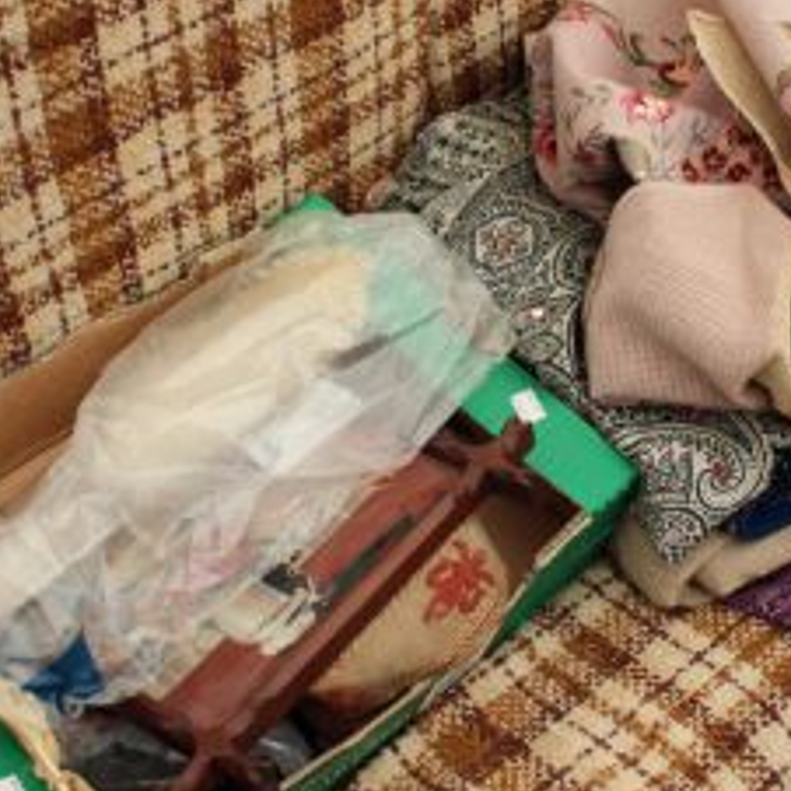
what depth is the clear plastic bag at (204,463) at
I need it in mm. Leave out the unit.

1595

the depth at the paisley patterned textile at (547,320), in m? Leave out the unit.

1.684

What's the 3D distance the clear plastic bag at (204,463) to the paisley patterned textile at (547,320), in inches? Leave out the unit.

10.6

